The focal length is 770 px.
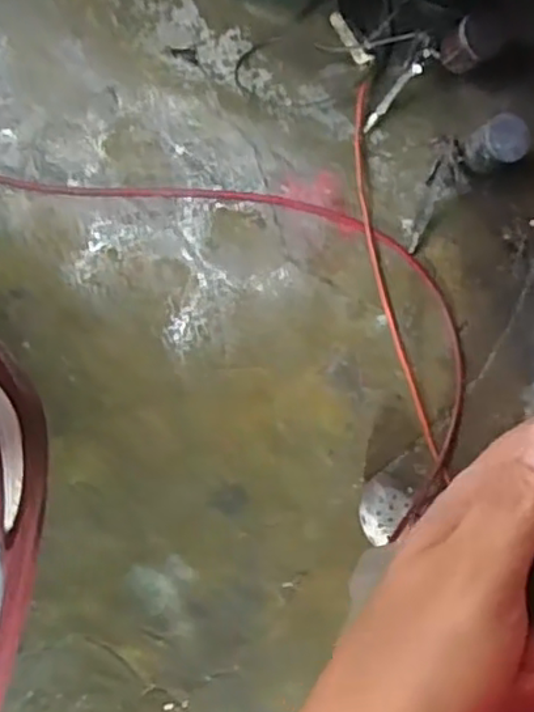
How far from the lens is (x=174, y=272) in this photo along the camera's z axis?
1495 millimetres

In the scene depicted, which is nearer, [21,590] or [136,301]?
[21,590]

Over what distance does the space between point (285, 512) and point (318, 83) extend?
2.682 ft

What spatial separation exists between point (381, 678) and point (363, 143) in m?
1.310

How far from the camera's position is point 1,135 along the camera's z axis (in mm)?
1572

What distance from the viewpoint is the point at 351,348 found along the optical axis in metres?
1.414

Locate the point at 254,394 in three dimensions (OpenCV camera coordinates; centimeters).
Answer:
(-2.3, 7.3, 145.8)

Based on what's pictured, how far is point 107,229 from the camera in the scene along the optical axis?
1.537 metres

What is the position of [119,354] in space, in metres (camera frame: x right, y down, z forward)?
(-0.284, -0.004, 1.510)

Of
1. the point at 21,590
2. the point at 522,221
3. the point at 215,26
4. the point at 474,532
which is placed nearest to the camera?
the point at 474,532

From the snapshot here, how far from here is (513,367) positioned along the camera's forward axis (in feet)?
4.428

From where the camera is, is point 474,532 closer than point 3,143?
Yes

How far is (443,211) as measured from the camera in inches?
55.00

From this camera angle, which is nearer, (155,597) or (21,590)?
(21,590)

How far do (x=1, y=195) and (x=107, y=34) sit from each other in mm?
385

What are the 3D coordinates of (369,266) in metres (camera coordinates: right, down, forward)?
(0.192, -0.167, 1.418)

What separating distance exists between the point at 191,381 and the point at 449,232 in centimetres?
56.2

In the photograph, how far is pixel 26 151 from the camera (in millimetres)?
1569

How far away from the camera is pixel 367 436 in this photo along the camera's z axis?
138.3cm

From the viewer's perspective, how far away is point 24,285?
1567 mm

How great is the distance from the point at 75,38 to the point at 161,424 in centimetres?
79.5

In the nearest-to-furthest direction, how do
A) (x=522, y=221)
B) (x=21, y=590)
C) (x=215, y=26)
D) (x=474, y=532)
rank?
(x=474, y=532)
(x=21, y=590)
(x=522, y=221)
(x=215, y=26)
